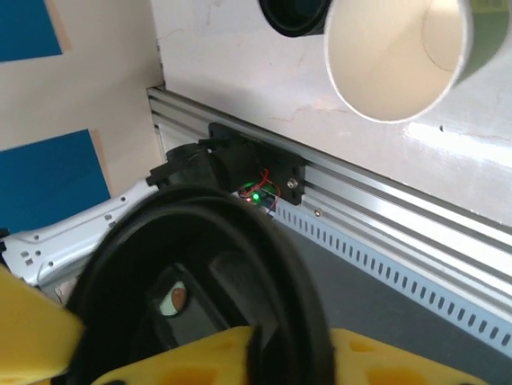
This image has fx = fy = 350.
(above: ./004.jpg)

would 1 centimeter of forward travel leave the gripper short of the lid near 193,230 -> yes
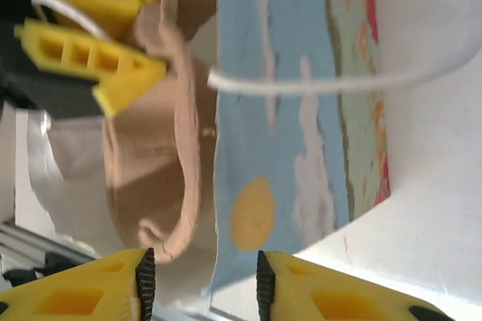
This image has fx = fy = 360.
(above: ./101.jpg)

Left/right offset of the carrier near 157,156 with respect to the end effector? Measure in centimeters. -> left 2.8
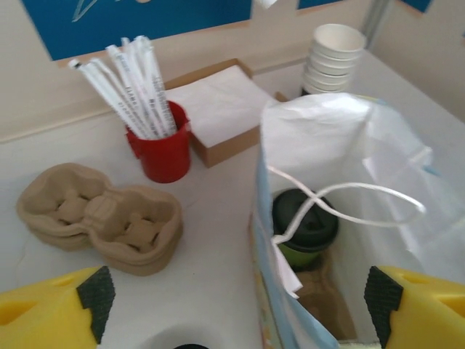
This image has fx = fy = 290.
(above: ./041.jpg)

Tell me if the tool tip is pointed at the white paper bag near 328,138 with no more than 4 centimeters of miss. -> no
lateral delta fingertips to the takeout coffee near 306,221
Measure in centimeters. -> right 8.5
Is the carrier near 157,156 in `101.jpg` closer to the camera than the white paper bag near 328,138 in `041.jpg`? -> yes
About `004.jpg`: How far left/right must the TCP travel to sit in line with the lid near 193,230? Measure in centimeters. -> left 2.9
